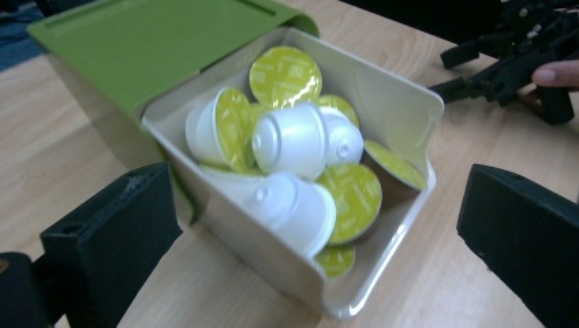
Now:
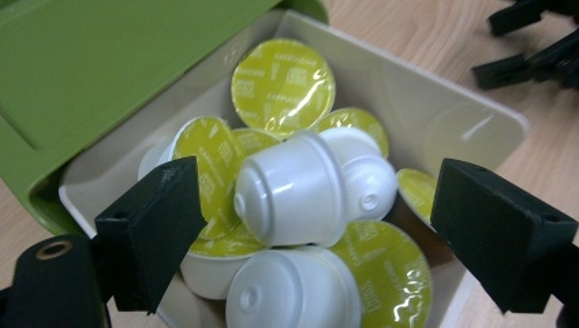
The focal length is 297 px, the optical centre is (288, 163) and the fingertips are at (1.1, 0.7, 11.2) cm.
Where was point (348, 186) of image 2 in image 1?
[330, 138]
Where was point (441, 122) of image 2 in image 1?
[399, 109]
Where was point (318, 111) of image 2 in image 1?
[310, 95]
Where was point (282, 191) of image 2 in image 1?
[287, 132]
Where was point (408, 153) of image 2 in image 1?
[374, 132]
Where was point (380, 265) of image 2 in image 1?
[349, 186]
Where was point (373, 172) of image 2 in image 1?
[348, 133]
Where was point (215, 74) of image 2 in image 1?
[239, 65]
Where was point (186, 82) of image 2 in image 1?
[216, 70]
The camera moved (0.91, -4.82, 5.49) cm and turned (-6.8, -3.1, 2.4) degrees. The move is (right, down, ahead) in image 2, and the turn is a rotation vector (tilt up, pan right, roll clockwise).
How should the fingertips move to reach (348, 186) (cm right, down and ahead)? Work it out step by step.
Same point in image 1: (330, 138)
Lens distortion: small
Without the rotation = (330, 138) rotated by (6.8, 3.1, -2.4) degrees = (346, 99)
Shift in y = 99 - 186 = -87 px
Pixels from centre = 99 - 163 = -64 px
Depth = (focal length · move down - pixels from centre · move ahead) / shift = (297 · (-4.82) - (-64) · 5.49) / (-87) = (-1431.54 - (-351.36)) / (-87) = -1080.18 / (-87) = 12.4 cm
Right of the camera = (x - centre x) · depth / focal length = (348 - 288) · 12.4 / 297 = 2.5 cm
Down from the camera = (y - centre y) · depth / focal length = (186 - 163) · 12.4 / 297 = 1.0 cm
From the fingertips = (right, down, depth) - fingertips = (2.5, 1.0, 12.4) - (1.1, 0.7, 11.2) = (1.4, 0.3, 1.2) cm
Is that point where the fingertips would close? maybe
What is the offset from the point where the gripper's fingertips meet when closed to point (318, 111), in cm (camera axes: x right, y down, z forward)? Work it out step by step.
Same point in image 1: (310, 95)
Lens distortion: small
Without the rotation = (310, 95) rotated by (6.8, 3.1, -2.4) degrees = (324, 55)
Shift in y = 55 - 111 = -56 px
Pixels from centre = 55 - 163 = -108 px
Depth = (focal length · move down - pixels from centre · move ahead) / shift = (297 · (-4.82) - (-108) · 5.49) / (-56) = (-1431.54 - (-592.92)) / (-56) = -838.62 / (-56) = 15.0 cm
Right of the camera = (x - centre x) · depth / focal length = (318 - 288) · 15.0 / 297 = 1.5 cm
Down from the camera = (y - centre y) · depth / focal length = (111 - 163) · 15.0 / 297 = -2.6 cm
From the fingertips = (right, down, depth) - fingertips = (1.5, -2.6, 15.0) - (1.1, 0.7, 11.2) = (0.4, -3.3, 3.8) cm
Is that point where the fingertips would close? no
